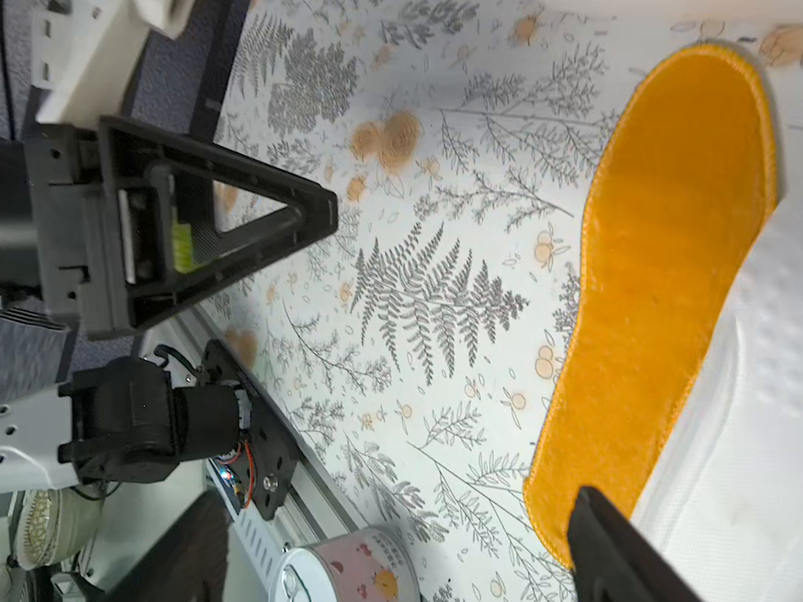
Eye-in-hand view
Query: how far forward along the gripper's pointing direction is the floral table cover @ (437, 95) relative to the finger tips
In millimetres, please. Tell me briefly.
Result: About 295 mm.
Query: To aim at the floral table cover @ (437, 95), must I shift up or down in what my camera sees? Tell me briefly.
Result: The answer is up.
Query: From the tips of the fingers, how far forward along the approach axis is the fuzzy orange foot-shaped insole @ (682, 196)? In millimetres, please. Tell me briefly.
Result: Approx. 146 mm.
